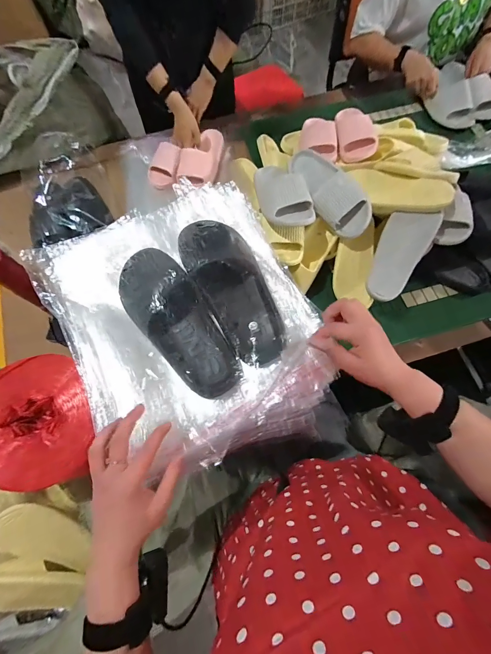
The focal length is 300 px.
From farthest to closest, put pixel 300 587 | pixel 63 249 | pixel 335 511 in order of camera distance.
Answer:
pixel 63 249
pixel 335 511
pixel 300 587

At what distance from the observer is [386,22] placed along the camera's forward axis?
1.107 metres

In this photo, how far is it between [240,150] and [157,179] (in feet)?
1.021

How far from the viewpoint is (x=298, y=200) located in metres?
0.718

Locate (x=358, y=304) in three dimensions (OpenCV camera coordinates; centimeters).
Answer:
(15.3, -3.1, 40.9)

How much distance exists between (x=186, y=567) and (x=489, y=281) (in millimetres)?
1099

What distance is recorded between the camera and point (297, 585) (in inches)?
9.25

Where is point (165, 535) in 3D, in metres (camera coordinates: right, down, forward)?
(-0.177, 0.460, 0.663)

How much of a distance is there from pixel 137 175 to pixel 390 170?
76.3cm

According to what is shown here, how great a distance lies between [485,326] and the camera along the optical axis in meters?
0.836

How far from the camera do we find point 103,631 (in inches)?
12.08

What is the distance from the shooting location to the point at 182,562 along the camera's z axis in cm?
68.8

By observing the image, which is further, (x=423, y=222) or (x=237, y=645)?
(x=423, y=222)

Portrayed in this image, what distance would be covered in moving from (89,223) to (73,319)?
504 millimetres

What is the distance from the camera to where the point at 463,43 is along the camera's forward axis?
1161 millimetres

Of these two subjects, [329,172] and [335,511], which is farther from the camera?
[329,172]

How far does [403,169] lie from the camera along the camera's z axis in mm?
752

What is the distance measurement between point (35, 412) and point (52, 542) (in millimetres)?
324

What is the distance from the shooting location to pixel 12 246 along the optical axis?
86.3 centimetres

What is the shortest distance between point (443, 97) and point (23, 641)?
2.028 m

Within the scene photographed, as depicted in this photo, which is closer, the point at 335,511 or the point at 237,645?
the point at 237,645

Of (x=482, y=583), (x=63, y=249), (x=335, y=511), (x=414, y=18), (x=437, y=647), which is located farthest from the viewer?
(x=414, y=18)

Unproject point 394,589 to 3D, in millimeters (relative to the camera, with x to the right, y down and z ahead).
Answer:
(103, 182, 208)
